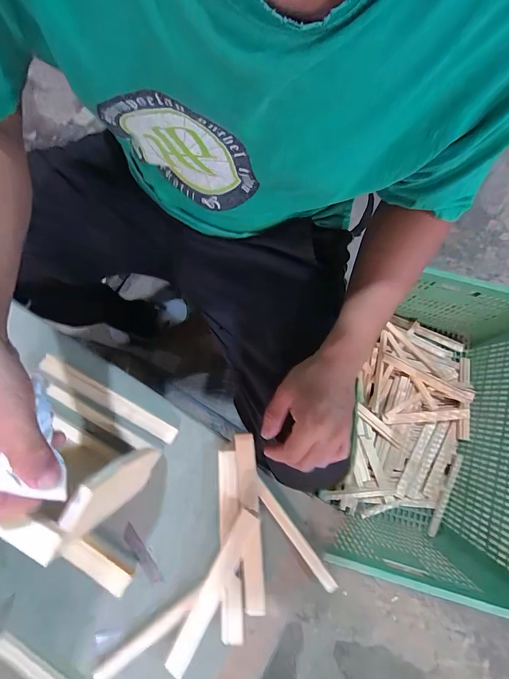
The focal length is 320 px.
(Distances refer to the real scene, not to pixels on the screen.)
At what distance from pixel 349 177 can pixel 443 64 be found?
98 mm

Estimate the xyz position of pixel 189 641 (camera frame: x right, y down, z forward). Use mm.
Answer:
(-83, 382, 405)

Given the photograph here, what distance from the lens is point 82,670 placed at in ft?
1.336

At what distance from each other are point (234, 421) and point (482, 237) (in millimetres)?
1019

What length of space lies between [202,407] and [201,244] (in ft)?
1.799

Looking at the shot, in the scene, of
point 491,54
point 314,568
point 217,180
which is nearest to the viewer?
point 491,54

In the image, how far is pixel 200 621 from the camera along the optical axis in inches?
16.04

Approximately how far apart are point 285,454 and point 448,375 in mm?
701

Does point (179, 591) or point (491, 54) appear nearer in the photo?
point (491, 54)

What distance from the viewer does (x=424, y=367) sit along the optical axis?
34.21 inches

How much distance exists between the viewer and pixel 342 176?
11.21 inches

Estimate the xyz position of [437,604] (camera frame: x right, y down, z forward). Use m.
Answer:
(0.467, 0.679, 0.818)

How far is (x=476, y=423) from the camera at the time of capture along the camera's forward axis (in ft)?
2.669

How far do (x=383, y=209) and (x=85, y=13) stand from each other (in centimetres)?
33.9

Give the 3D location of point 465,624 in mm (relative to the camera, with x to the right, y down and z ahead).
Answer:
(532, 718, 807)

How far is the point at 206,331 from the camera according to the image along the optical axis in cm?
100.5

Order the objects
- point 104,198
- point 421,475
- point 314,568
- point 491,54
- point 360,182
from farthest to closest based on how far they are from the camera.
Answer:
point 421,475 → point 104,198 → point 314,568 → point 360,182 → point 491,54

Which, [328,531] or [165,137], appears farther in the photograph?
[328,531]

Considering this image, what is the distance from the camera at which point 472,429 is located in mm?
817

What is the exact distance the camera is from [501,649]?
809 millimetres

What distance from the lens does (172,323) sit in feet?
3.243

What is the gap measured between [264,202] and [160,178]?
0.461 feet
